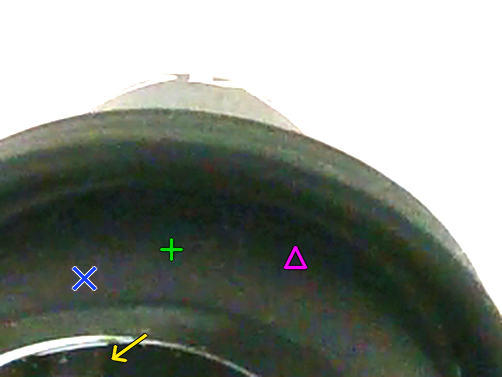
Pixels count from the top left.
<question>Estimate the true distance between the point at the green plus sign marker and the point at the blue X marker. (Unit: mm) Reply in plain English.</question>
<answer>Straight line: 9 mm.</answer>
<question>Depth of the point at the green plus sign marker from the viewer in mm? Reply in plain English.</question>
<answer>The point at the green plus sign marker sits about 76 mm away.</answer>
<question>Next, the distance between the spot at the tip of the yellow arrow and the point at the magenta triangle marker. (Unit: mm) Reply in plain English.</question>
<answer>Approximately 22 mm.</answer>
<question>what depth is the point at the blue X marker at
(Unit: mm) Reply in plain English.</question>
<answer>Approximately 72 mm.</answer>
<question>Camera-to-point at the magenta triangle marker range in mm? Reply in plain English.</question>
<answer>That's 81 mm.</answer>
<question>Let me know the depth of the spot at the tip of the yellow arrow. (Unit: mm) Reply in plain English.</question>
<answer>73 mm from the camera.</answer>
